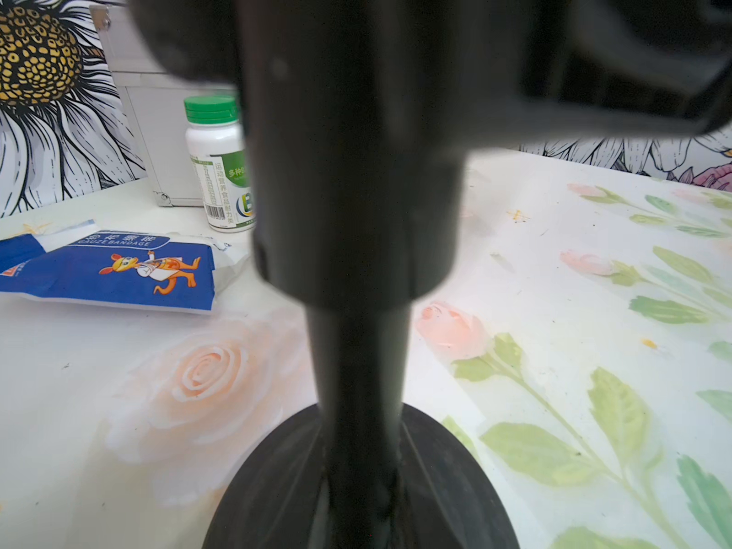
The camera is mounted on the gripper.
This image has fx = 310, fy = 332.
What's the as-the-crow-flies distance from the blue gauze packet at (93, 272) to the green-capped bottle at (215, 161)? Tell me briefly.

About 12.0 cm apart.

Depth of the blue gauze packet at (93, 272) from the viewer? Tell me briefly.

About 19.4 cm from the camera.

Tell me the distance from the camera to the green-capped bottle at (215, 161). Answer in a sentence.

Its depth is about 26.1 cm.

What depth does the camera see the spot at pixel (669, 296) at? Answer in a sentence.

That's 24.4 cm.

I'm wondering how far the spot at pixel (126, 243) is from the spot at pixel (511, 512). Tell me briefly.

26.7 cm or so.

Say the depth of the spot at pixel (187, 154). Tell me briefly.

30.8 cm.

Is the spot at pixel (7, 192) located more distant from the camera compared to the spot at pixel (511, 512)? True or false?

True.

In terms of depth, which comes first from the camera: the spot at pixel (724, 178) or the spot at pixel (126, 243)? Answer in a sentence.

The spot at pixel (126, 243) is in front.

